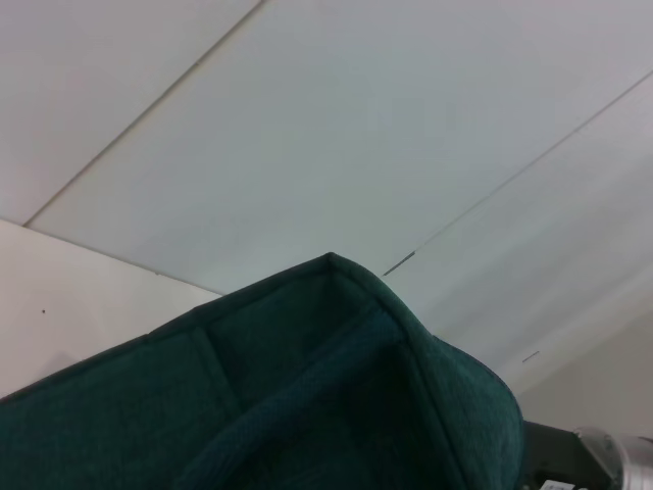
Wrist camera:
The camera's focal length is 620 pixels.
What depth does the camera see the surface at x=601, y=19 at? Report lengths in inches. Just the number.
19.5

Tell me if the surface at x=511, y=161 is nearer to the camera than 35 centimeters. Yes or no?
No.

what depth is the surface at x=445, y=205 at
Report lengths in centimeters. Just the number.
62.2

